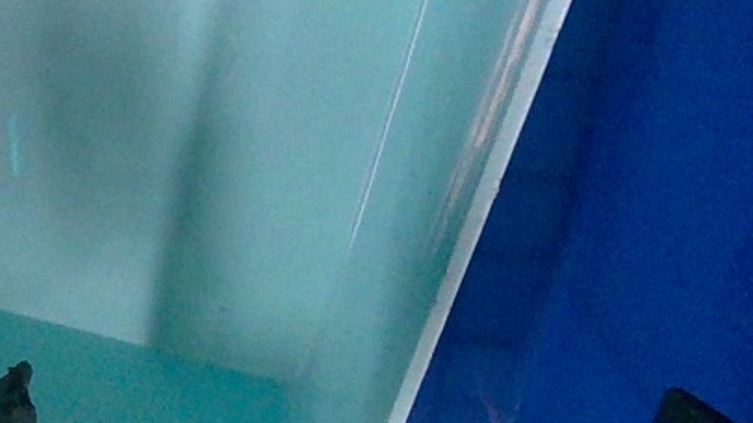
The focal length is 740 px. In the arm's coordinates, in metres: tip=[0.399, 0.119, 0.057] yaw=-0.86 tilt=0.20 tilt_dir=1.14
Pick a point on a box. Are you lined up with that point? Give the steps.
Box: at (132, 52)
Where the gripper would land: (346, 156)
Error right in the image ≈ -0.065 m
Error up in the image ≈ 0.031 m
Image right, in the arm's axes = (cos(yaw), sin(yaw)) = (cos(-0.86), sin(-0.86)) = (0.652, -0.758)
Image up, in the arm's axes = (-sin(yaw), cos(yaw)) = (0.758, 0.652)
Move = error right × image right + error up × image up = -0.065 × (0.652, -0.758) + 0.031 × (0.758, 0.652) = (-0.019, 0.069) m
New position = tip + move = (0.399, 0.119) + (-0.019, 0.069) = (0.380, 0.188) m
Distance to move = √((-0.019)² + 0.069²) = 0.072 m
Lined up (within 0.02 m)? 0.072 ≥ 0.02, so no
